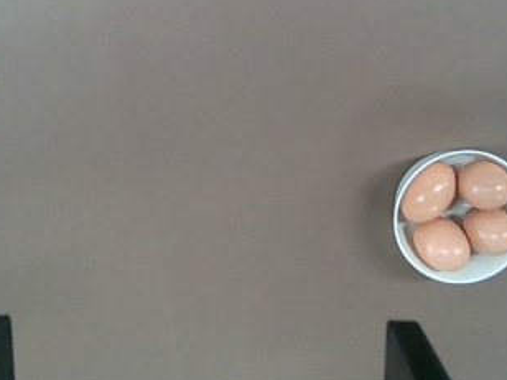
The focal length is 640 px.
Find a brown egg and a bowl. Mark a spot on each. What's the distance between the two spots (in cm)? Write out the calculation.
Brown egg: at (493, 231), depth: about 53.9 cm
Bowl: at (481, 267), depth: about 55.6 cm
Gap across the image: about 3.5 cm
Depth gap = 55.6 - 53.9 = 1.7 cm
Straight-line distance = sqrt(gap across the image^2 + depth gap^2) = sqrt(3.5^2 + 1.7^2) = 3.9 cm
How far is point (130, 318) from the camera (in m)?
0.603
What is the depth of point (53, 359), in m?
0.610
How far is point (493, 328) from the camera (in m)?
0.605
